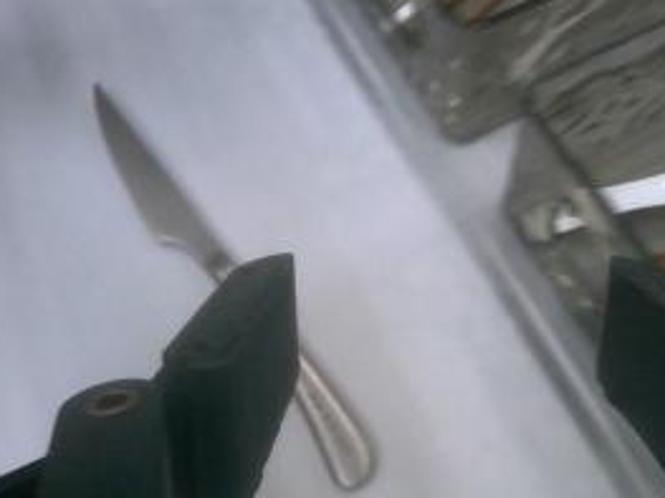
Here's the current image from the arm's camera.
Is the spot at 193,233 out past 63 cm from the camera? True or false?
False.
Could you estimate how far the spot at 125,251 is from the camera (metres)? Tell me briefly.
The spot at 125,251 has a depth from the camera of 0.262 m.
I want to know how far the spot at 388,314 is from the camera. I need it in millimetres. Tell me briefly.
The spot at 388,314 sits 231 mm from the camera.
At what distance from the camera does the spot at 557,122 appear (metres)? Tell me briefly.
Along the camera's viewing axis, the spot at 557,122 is 0.252 m out.
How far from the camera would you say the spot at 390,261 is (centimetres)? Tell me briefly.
Along the camera's viewing axis, the spot at 390,261 is 24.0 cm out.
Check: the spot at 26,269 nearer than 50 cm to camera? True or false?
True.
